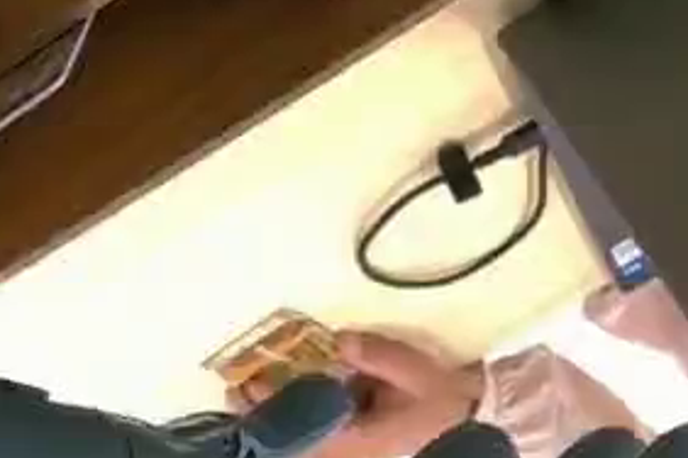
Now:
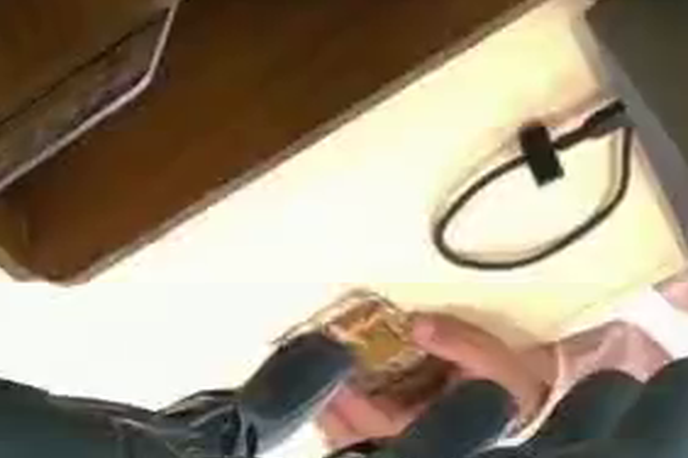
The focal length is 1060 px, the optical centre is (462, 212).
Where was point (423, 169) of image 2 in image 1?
[342, 189]
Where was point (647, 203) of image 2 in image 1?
[565, 221]
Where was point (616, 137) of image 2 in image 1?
[532, 156]
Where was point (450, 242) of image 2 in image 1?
[372, 261]
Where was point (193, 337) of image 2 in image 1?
[130, 349]
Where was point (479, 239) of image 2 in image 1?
[401, 258]
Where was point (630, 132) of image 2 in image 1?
[545, 151]
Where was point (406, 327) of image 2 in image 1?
[333, 346]
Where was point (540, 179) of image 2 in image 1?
[459, 197]
